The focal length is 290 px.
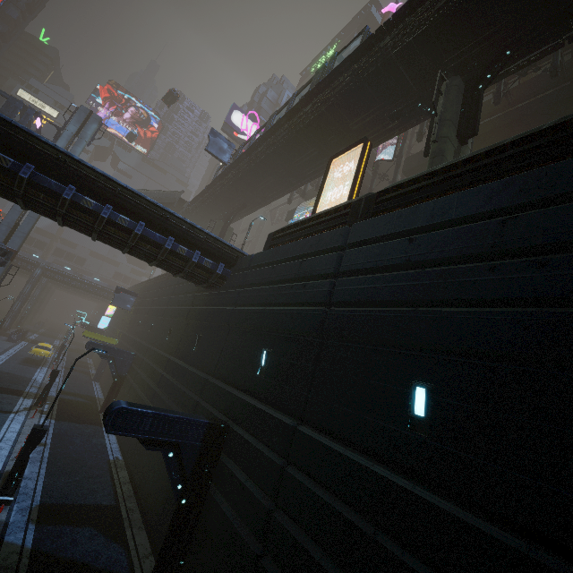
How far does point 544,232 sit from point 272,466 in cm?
762

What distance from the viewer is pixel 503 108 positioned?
20672mm

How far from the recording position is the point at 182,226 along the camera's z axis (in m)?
13.4

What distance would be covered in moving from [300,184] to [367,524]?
84.1ft

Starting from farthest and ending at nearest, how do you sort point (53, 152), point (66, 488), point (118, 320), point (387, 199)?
1. point (118, 320)
2. point (66, 488)
3. point (53, 152)
4. point (387, 199)

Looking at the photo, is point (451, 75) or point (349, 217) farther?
point (451, 75)

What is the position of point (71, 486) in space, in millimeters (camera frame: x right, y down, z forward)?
(-9101, 8458, 12109)

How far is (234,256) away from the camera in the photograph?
51.9 feet

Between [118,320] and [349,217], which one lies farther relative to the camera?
[118,320]

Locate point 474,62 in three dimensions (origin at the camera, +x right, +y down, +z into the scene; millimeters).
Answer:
(8500, -10115, 12922)

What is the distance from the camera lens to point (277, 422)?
7781 millimetres

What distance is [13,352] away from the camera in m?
33.6

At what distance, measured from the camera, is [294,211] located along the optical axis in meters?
37.0

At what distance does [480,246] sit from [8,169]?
14.9 m

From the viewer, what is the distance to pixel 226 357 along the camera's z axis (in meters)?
12.0

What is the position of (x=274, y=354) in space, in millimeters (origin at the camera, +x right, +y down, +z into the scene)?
(-403, 2252, 9547)

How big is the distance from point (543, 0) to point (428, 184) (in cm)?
1077

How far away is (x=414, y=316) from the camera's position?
19.6 ft

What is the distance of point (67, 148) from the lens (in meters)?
30.0

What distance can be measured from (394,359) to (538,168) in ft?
14.8

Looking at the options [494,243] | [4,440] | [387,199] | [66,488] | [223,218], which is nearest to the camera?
[494,243]

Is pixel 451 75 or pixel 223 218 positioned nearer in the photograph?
pixel 451 75

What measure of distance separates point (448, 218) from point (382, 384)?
3.91 meters
